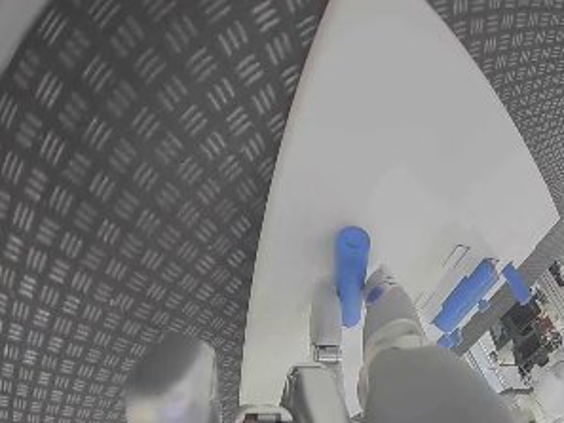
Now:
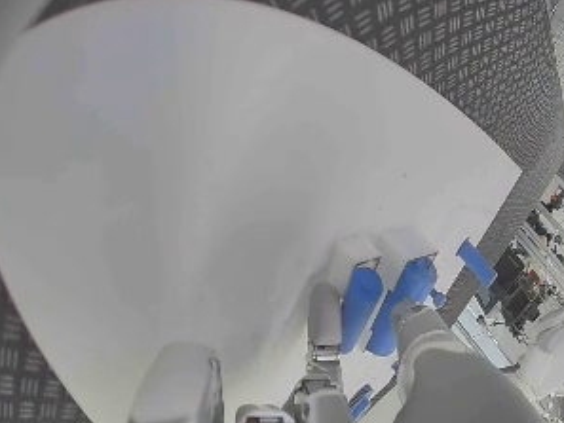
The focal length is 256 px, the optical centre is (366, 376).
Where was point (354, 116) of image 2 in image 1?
[484, 142]
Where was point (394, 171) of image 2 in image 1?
[488, 186]
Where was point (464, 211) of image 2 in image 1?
[514, 235]
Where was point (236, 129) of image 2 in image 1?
[438, 119]
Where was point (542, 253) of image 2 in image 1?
[559, 302]
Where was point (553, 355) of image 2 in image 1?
out of view
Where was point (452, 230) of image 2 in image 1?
[503, 248]
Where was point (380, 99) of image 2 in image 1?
[498, 137]
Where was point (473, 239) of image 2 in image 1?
[515, 264]
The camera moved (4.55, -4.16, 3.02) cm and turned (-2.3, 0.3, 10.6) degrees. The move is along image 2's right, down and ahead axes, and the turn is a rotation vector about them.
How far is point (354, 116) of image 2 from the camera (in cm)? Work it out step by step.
In image 1: (484, 142)
Lens distortion: too large to triangulate
Depth by eye: about 6.9 cm
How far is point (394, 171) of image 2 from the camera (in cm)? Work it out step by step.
In image 1: (488, 186)
Lens distortion: too large to triangulate
Depth by eye: about 10.2 cm
